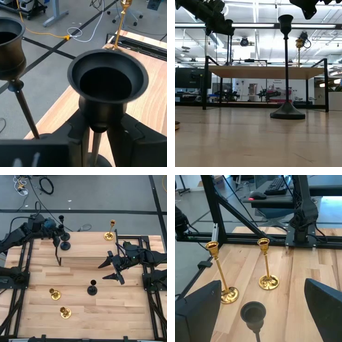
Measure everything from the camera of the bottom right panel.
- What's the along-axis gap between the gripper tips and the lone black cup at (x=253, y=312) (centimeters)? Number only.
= 6.6
